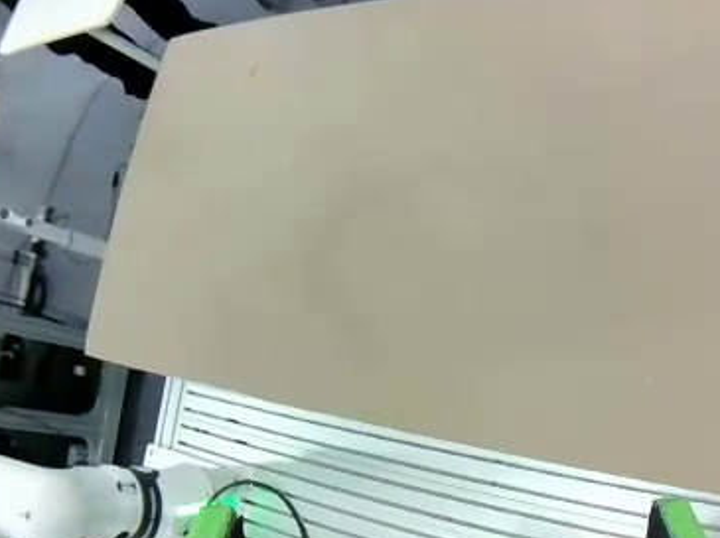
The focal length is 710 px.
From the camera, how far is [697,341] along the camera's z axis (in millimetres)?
665

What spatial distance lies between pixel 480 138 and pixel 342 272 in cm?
24.5

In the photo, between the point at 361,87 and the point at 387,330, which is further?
the point at 361,87

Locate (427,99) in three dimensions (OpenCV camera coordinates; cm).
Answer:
(8.6, -22.5, 92.4)

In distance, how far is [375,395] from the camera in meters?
0.851

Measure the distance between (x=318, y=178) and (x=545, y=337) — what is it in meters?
0.401

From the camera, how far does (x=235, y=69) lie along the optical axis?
1148 millimetres

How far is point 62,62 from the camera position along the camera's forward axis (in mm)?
3511

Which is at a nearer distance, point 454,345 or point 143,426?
point 454,345

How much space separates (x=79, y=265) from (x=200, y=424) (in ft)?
6.666

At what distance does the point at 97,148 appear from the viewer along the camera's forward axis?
10.038ft

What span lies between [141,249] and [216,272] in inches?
7.70

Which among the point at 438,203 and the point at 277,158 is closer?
the point at 438,203

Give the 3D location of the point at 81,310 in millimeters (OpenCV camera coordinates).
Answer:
(-1186, 159, 2881)

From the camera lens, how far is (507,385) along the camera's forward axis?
2.508 ft

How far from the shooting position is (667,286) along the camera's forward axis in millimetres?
696

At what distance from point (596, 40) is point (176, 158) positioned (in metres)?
0.699

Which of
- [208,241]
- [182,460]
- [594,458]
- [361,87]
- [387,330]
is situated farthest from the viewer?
[182,460]

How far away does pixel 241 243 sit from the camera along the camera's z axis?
3.395 ft

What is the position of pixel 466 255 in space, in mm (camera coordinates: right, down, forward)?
(125, -17, 834)

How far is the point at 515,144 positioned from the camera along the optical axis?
836 millimetres

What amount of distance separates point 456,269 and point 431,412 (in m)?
0.172

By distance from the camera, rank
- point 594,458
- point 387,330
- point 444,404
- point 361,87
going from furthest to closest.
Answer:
point 361,87
point 387,330
point 444,404
point 594,458
